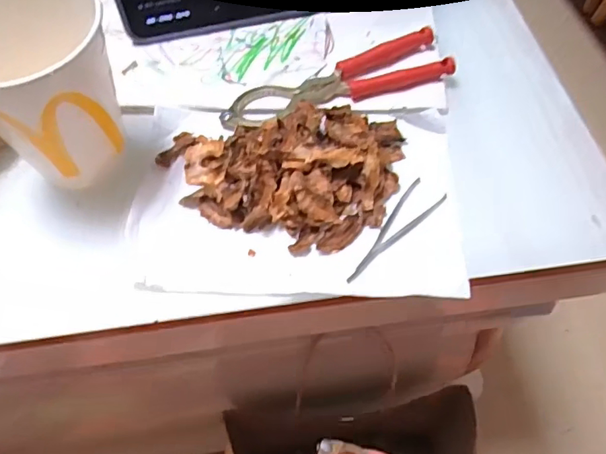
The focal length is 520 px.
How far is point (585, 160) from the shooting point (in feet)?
1.061

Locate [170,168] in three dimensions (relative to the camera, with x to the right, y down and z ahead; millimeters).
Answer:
(-83, -37, 328)

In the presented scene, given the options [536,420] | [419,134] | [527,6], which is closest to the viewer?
[419,134]

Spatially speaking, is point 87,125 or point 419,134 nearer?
point 87,125

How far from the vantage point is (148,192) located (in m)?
0.316

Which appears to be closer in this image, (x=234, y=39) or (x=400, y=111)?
(x=400, y=111)

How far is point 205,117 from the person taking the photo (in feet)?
1.149

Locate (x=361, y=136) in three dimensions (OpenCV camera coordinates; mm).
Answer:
(35, -54, 311)

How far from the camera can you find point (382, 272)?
0.285 meters

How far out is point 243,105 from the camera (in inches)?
13.87

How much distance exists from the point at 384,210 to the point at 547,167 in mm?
111

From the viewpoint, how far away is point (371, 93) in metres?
0.357

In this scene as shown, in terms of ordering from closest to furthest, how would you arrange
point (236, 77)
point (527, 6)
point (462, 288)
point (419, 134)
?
point (462, 288) < point (419, 134) < point (236, 77) < point (527, 6)

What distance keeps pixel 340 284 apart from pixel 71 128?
0.164 m

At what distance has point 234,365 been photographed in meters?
0.471

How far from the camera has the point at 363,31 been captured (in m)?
0.393

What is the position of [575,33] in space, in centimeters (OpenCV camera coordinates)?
(57.0, -40.6, 109.6)

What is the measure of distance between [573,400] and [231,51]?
66.8cm

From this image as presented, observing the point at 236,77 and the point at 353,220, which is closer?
the point at 353,220

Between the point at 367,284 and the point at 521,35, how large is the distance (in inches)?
9.38

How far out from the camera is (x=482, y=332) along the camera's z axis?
0.462 metres

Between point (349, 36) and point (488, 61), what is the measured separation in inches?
4.02

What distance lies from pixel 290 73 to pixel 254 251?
14.4 cm
